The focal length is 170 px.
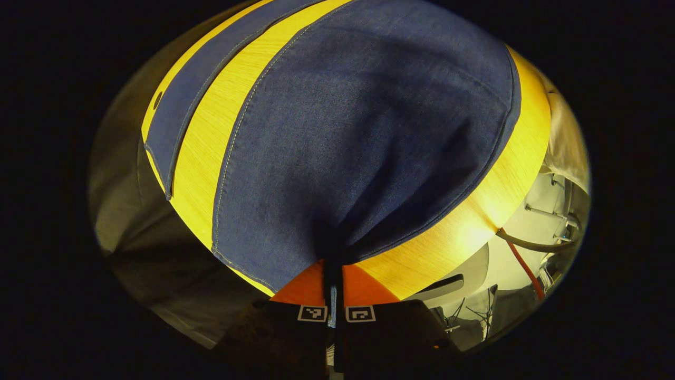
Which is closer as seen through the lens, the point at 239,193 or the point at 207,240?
the point at 239,193

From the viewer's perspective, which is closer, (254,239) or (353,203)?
(353,203)

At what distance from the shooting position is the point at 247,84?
9.5 cm

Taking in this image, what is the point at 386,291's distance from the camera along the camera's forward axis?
0.258ft

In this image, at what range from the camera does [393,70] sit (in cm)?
7.0

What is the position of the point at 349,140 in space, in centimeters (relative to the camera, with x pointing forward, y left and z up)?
(9.5, -0.7, 3.5)

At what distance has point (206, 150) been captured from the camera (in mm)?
128

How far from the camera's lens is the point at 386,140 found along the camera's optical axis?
8.9 centimetres

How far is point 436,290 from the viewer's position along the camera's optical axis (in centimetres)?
19.4

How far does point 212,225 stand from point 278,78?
18.4 cm

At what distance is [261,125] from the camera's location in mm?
104

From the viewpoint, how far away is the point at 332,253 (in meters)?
0.120

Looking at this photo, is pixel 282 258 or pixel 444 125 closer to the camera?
pixel 444 125

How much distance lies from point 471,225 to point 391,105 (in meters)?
0.103

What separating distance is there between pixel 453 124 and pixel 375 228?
0.089 meters

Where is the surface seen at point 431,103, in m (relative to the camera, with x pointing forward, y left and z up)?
(0.073, -0.053, 0.058)

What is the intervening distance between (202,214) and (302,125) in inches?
7.08

